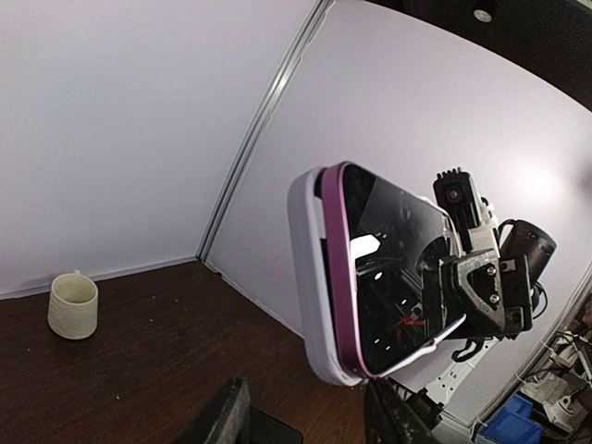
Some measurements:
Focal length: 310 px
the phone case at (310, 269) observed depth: 9.1 centimeters
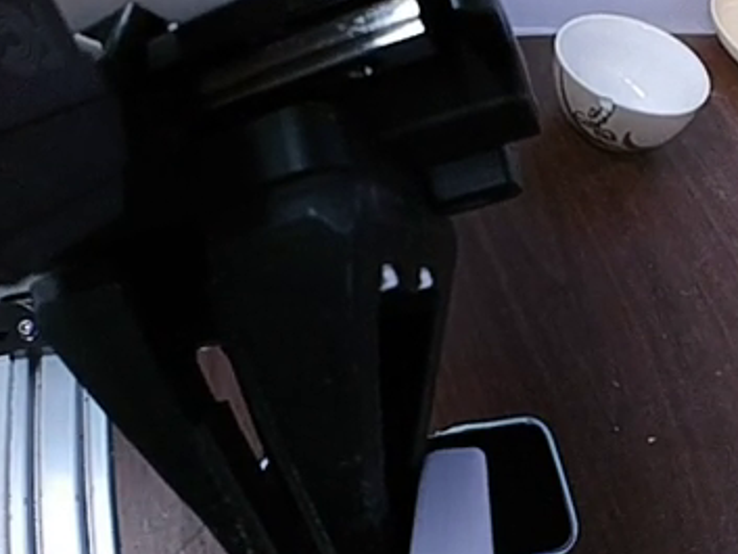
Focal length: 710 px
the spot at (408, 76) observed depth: 10.0 centimeters
